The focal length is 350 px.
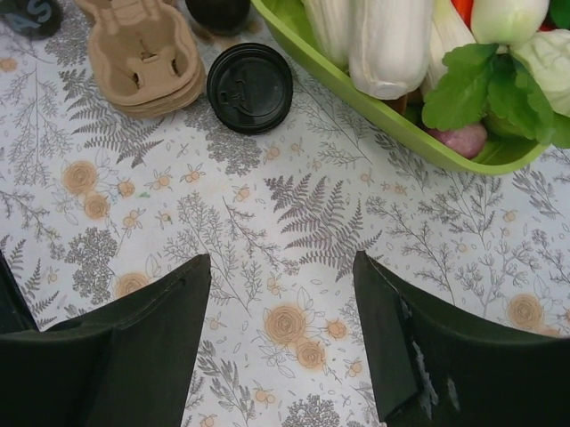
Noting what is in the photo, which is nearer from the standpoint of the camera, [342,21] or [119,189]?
[342,21]

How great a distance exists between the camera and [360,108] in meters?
0.386

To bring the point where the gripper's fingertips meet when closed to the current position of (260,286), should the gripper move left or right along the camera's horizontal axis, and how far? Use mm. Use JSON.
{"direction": "left", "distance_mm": 26}

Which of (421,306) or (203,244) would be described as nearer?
(421,306)

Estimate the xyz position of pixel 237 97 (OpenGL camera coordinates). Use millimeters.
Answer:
(-53, 132, -384)

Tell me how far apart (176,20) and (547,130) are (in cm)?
35.5

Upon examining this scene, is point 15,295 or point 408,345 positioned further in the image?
point 15,295

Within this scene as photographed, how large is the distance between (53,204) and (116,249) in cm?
9.2

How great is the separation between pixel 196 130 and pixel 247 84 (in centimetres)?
8.2

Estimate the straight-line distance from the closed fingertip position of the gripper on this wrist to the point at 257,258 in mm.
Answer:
245

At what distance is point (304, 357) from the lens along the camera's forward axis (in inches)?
14.78

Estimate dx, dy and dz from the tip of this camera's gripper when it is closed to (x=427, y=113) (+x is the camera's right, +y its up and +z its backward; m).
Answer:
(0.117, 0.104, -0.134)

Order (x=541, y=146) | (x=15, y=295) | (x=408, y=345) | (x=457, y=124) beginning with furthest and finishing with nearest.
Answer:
1. (x=15, y=295)
2. (x=541, y=146)
3. (x=457, y=124)
4. (x=408, y=345)

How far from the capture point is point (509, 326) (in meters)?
0.381

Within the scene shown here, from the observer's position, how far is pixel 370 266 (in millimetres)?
127

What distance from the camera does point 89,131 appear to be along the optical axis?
0.412m

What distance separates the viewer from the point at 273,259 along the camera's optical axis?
1.282ft

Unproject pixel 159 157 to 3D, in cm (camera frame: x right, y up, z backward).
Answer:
(-14.7, 7.1, -40.8)

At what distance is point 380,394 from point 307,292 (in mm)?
278

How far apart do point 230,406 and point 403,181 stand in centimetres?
31.3

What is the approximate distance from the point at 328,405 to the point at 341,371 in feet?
0.123

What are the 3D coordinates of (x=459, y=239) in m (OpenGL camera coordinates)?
(0.197, -0.025, -0.395)

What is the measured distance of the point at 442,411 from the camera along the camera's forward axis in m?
0.069

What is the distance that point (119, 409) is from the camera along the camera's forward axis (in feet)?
0.234

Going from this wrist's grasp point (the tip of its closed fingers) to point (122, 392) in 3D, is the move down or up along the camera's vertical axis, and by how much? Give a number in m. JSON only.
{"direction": "down", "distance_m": 0.017}

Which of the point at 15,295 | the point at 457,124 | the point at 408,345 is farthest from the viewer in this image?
the point at 15,295

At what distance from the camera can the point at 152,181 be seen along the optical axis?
1.324 feet
